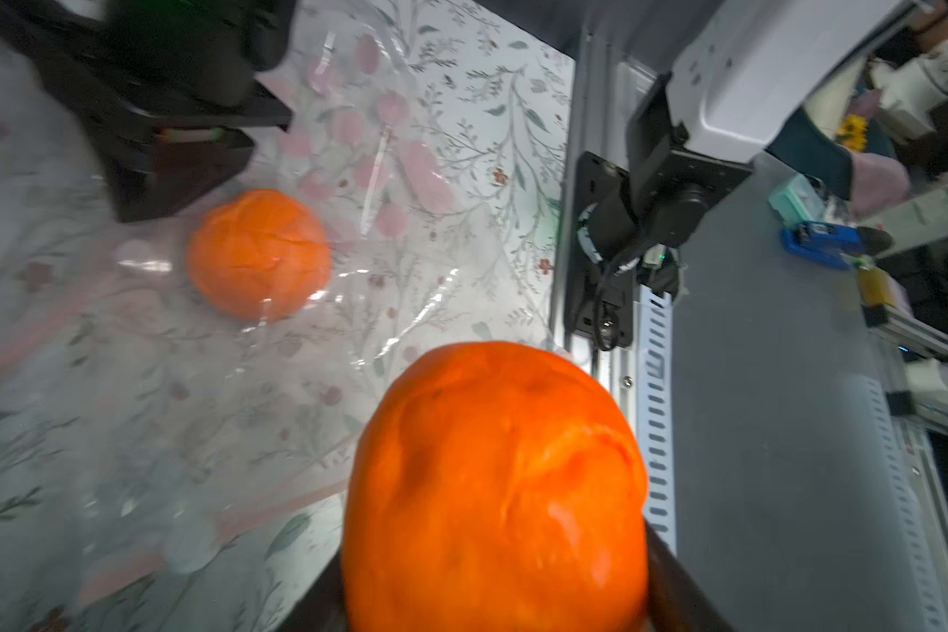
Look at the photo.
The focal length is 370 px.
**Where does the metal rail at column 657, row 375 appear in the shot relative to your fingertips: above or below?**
above

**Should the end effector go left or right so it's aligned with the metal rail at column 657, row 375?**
right

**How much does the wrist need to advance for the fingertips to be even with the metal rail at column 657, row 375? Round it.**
22 cm

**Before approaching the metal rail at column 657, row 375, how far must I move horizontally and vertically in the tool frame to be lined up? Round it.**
right: 15 cm, then down: 13 cm

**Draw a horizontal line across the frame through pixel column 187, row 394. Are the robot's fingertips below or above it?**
below

